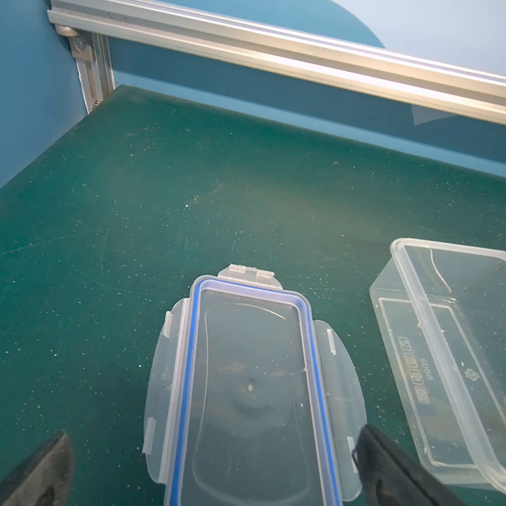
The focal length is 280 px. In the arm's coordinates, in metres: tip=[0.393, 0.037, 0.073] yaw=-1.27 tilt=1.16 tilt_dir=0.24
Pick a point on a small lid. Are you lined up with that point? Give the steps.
Small lid: at (246, 385)
Going straight down, the gripper lands at: (197, 465)
Gap right in the image ≈ 0.027 m
Gap up in the image ≈ 0.038 m
Image right, in the arm's axes = (cos(yaw), sin(yaw)) = (cos(-1.27), sin(-1.27)) = (0.296, -0.955)
Image up, in the arm's axes = (-sin(yaw), cos(yaw)) = (0.955, 0.296)
Move = gap right × image right + gap up × image up = 0.027 × (0.296, -0.955) + 0.038 × (0.955, 0.296) = (0.044, -0.015) m
Goal = tip + move = (0.393, 0.037) + (0.044, -0.015) = (0.437, 0.022) m
Distance to move = √(0.044² + (-0.015)²) = 0.046 m
Lined up (within 0.02 m)? 0.046 ≥ 0.02, so no
